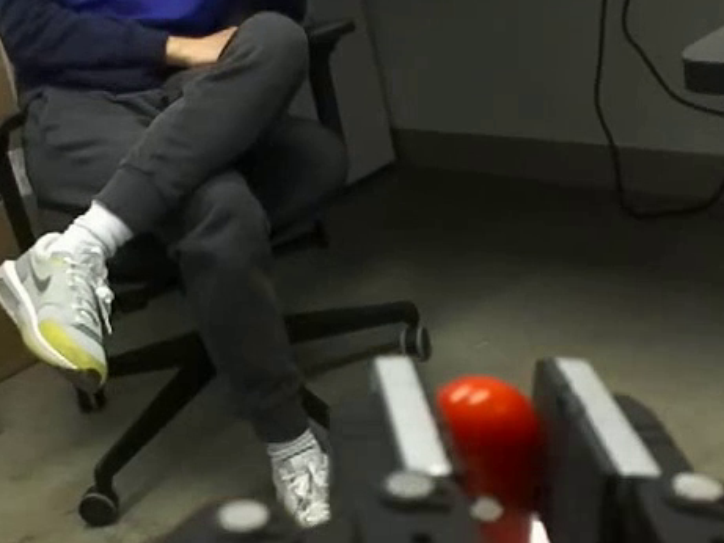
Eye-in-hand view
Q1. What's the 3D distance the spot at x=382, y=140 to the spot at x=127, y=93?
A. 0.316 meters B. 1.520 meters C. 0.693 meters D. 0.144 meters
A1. B

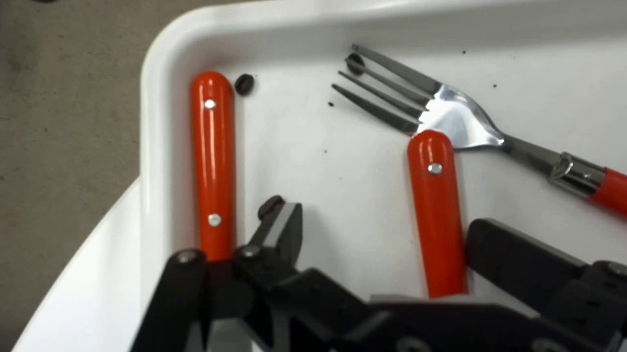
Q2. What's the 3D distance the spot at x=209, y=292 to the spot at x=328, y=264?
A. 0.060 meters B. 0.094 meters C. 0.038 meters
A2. A

